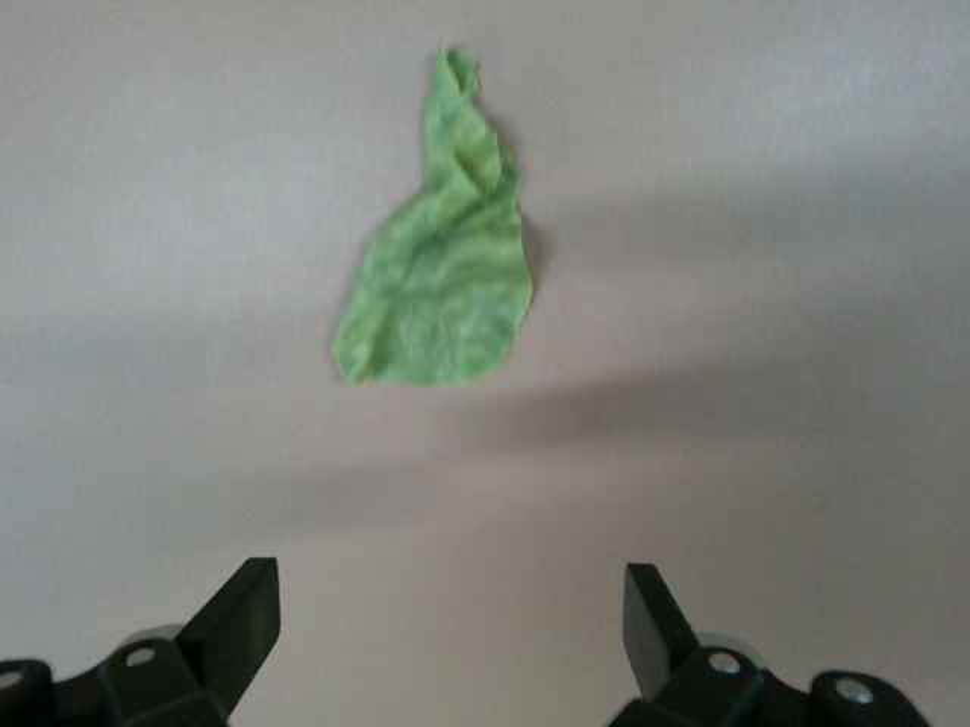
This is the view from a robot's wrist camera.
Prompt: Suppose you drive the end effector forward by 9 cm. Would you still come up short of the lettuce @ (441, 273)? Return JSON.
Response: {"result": true}

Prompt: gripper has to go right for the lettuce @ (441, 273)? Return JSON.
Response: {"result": false}

